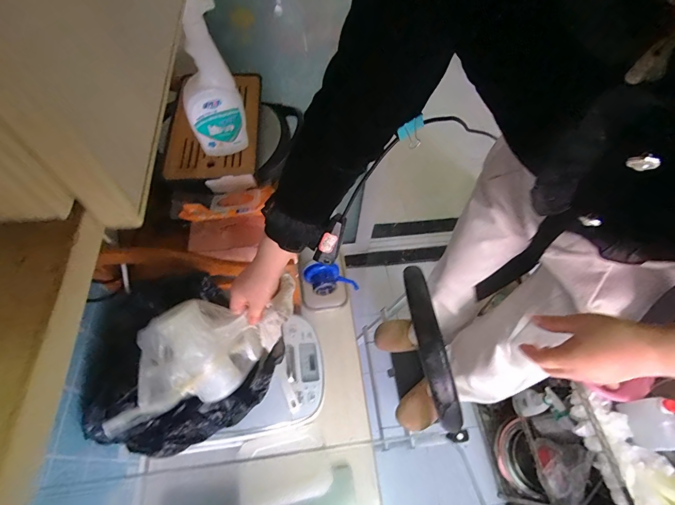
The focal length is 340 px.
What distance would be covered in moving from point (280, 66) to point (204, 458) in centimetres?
117.3

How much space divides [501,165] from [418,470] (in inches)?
62.71

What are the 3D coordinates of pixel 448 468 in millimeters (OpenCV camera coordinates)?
(528, 1026, 1623)

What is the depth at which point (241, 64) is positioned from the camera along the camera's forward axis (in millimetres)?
1036

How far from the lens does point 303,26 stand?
1.04 m

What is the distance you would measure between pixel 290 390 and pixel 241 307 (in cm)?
32.4

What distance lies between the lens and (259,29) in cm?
101.2

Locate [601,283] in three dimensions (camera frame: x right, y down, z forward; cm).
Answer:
(36.0, 4.2, 46.6)

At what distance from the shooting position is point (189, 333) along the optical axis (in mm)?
463

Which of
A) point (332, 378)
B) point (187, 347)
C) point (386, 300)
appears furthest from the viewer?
point (386, 300)

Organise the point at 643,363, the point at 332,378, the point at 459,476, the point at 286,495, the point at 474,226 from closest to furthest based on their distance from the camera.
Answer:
the point at 643,363 < the point at 474,226 < the point at 286,495 < the point at 332,378 < the point at 459,476

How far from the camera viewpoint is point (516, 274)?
0.50m

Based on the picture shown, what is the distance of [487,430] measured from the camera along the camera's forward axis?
5.066 ft

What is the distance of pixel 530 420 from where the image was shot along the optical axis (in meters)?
1.29

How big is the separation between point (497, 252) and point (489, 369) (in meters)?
0.27

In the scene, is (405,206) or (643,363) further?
(405,206)

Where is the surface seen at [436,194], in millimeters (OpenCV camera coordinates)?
(633, -373, 2174)

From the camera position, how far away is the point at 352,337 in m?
1.05

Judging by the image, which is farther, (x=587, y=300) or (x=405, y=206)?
(x=405, y=206)

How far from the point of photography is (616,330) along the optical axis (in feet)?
1.11

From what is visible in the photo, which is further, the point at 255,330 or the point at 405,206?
the point at 405,206

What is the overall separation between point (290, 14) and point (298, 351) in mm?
1000

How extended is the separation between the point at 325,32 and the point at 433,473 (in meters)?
1.87
